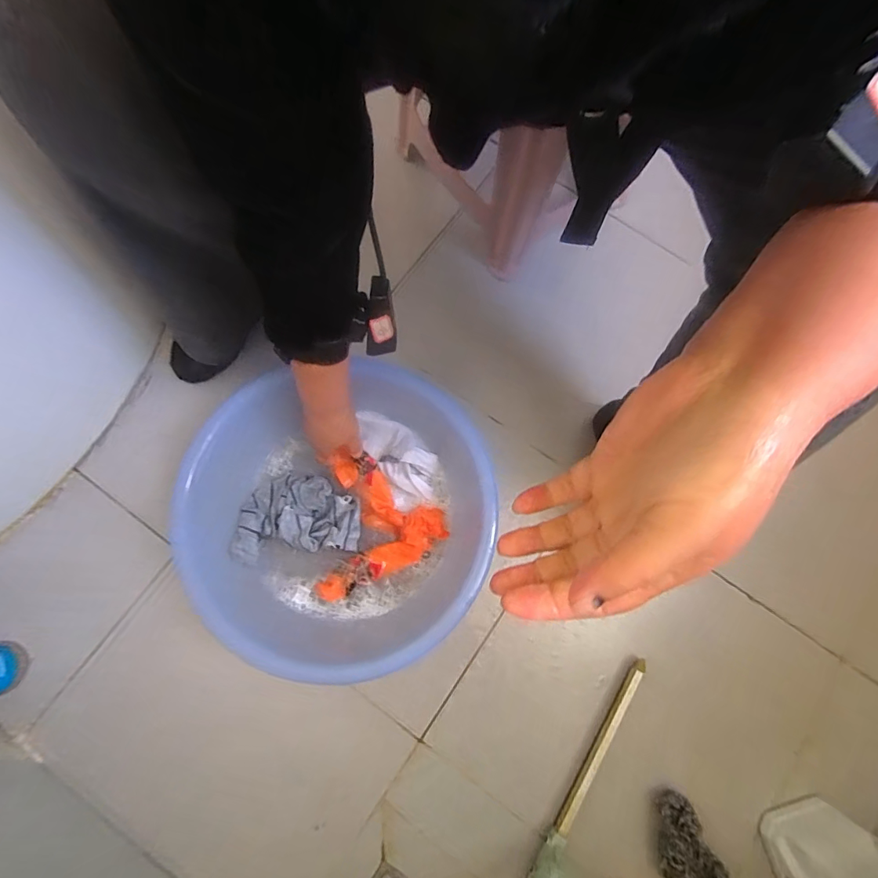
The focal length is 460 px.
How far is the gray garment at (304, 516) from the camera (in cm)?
59.7
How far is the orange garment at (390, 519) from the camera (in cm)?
60.6
